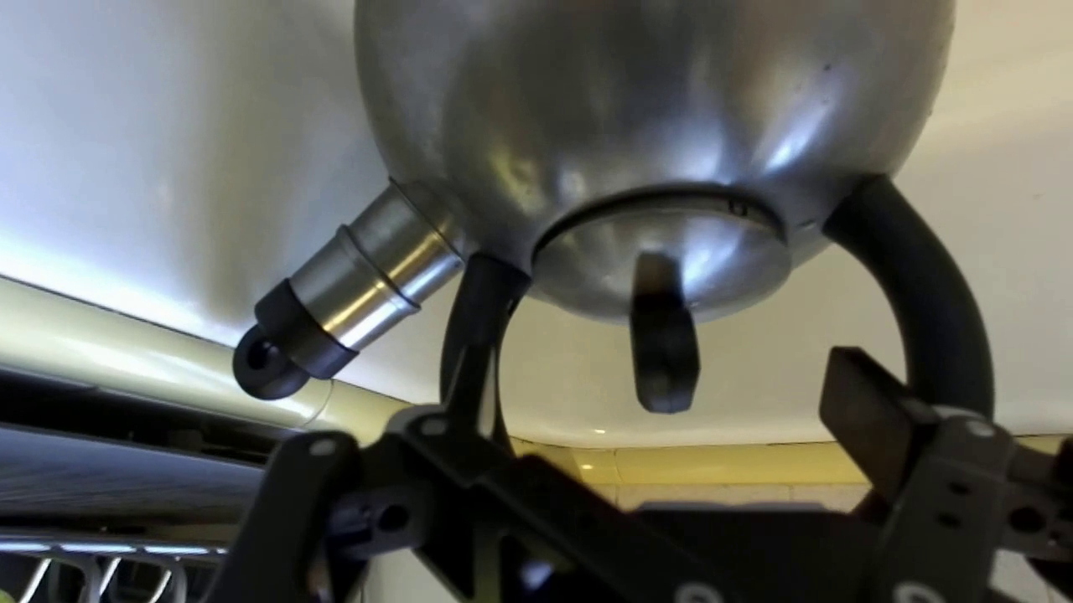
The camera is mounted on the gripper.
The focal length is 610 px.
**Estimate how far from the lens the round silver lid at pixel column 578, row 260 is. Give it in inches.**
The camera is 6.4 in from the round silver lid at pixel column 578, row 260.

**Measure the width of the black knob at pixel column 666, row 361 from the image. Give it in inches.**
Around 0.7 in across.

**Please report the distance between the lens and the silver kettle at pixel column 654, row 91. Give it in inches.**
5.3 in from the camera.

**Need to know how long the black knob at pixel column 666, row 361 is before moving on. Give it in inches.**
It's about 1.7 in long.

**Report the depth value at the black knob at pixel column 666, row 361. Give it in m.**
About 0.160 m.

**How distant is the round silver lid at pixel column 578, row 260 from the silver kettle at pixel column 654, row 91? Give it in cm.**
That's roughly 4.7 cm.

